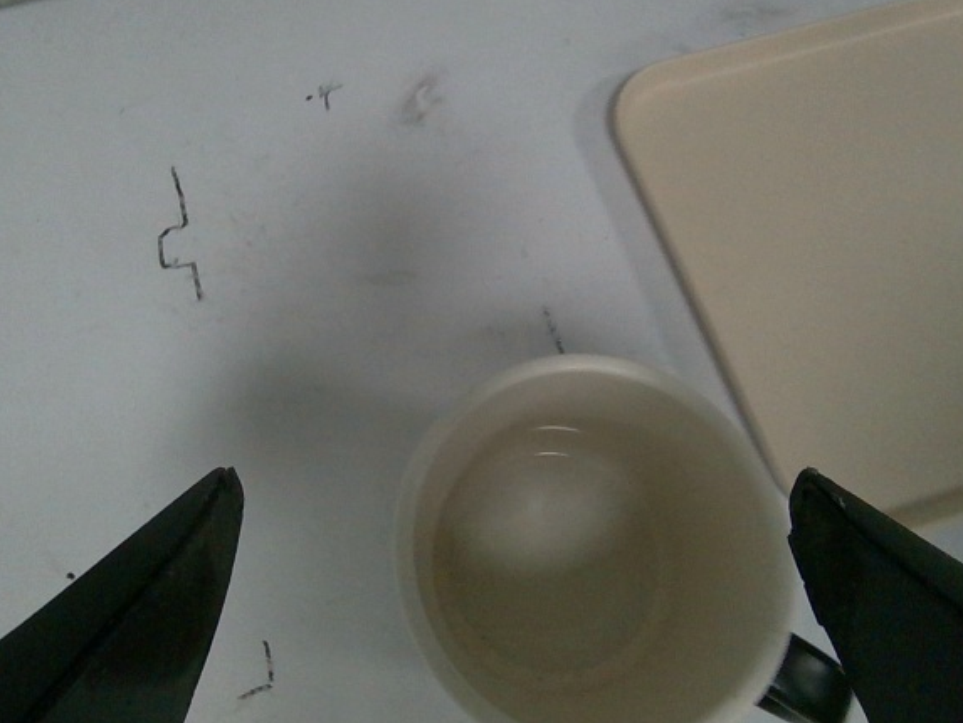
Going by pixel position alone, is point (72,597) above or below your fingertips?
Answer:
below
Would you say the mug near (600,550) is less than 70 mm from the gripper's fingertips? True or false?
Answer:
false
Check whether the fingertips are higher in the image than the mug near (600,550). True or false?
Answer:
true
